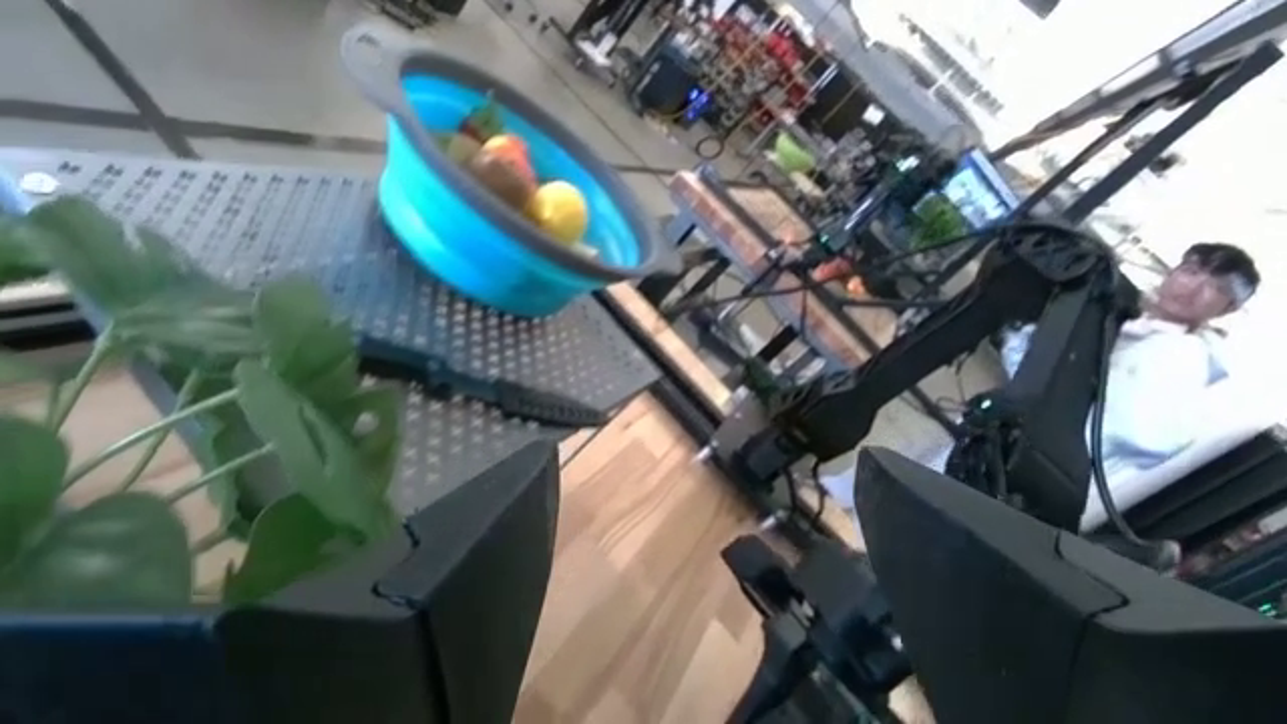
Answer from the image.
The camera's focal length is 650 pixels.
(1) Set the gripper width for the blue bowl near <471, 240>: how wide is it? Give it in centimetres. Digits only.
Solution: 16.4
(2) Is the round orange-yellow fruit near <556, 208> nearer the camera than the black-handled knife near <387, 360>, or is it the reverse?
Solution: black-handled knife
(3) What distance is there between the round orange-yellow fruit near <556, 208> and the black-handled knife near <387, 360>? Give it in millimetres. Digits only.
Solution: 161
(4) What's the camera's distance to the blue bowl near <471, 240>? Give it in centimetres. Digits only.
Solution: 35.6
